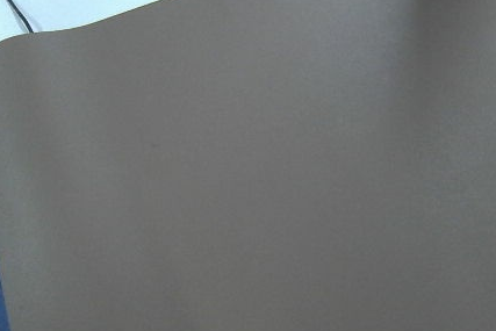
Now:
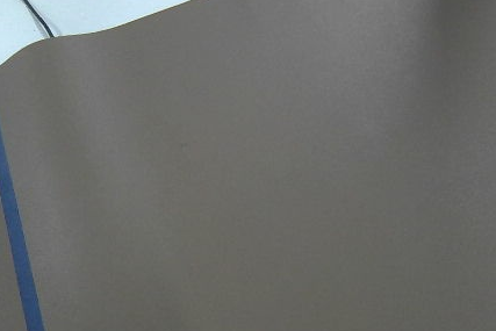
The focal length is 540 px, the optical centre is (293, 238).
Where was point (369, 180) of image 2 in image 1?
[344, 183]
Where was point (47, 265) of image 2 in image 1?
[14, 266]
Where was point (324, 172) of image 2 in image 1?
[298, 174]
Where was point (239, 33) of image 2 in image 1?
[216, 31]
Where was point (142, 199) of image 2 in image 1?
[113, 200]
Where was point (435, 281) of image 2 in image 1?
[407, 286]
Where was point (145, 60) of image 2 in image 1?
[120, 58]
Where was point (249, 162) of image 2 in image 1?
[222, 163]
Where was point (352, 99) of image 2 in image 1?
[328, 100]
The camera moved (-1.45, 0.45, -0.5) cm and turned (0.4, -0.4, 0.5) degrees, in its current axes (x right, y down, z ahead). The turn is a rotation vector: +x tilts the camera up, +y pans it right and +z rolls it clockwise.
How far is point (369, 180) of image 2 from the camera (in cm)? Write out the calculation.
In image 1: (344, 183)
Lens distortion: small
With the camera's turn undone = (344, 183) rotated by (-0.4, 0.4, -0.5) degrees = (347, 186)
Shift in x = 347 − 369 = -22 px
Pixels from centre = 347 − 293 = 54 px
Depth = (focal length × move right − pixels from centre × move ahead) ÷ shift = (540 × (-1.45) − 54 × (-0.5)) ÷ (-22) = (-783 − (-27)) ÷ (-22) = -756 ÷ (-22) = 34.4 cm
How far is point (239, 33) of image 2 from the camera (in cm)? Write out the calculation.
In image 1: (216, 31)
Lens distortion: small
With the camera's turn undone = (216, 31) rotated by (-0.4, 0.4, -0.5) degrees = (218, 36)
Shift in x = 218 − 239 = -21 px
Pixels from centre = 218 − 293 = -75 px
Depth = (focal length × move right − pixels from centre × move ahead) ÷ shift = (540 × (-1.45) − (-75) × (-0.5)) ÷ (-21) = (-783 − 37.5) ÷ (-21) = -820.5 ÷ (-21) = 39.1 cm
